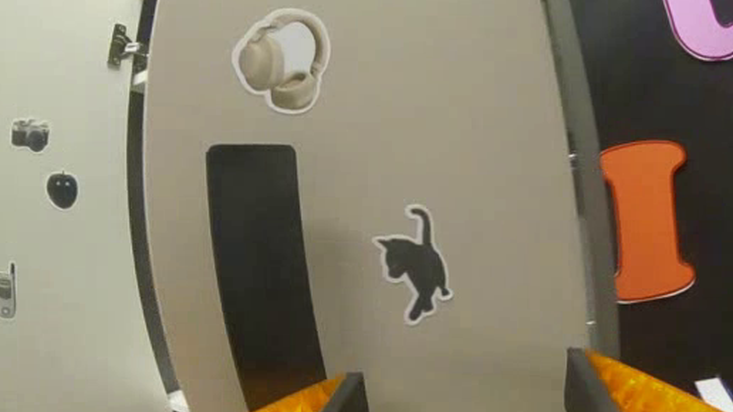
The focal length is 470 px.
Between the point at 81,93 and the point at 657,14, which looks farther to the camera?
the point at 657,14

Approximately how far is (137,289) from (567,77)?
20.65 inches

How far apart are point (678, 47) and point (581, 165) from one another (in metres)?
0.59

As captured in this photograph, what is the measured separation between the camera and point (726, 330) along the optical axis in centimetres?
57.3

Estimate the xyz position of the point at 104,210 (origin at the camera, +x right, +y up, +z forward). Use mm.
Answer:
(-309, -12, 469)

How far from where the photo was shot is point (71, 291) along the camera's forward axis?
1.348 feet

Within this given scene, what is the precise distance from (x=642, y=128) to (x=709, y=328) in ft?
1.38

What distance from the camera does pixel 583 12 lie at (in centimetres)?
67.6

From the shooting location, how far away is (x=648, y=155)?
0.64m

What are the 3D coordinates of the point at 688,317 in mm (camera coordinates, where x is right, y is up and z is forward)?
(530, -230, 606)

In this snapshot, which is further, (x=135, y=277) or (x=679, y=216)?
(x=679, y=216)

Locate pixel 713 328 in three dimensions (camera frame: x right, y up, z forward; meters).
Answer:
(0.578, -0.259, 0.585)

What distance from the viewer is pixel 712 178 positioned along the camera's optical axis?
23.16 inches

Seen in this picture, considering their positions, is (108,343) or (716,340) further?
(716,340)

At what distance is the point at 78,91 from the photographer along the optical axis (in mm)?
431

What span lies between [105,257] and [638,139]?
2.610 feet

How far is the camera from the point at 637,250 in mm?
647

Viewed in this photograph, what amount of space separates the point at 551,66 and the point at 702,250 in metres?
0.57

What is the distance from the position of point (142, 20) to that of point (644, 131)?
791 mm

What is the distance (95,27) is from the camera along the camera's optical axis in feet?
1.45

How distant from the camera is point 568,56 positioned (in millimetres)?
270
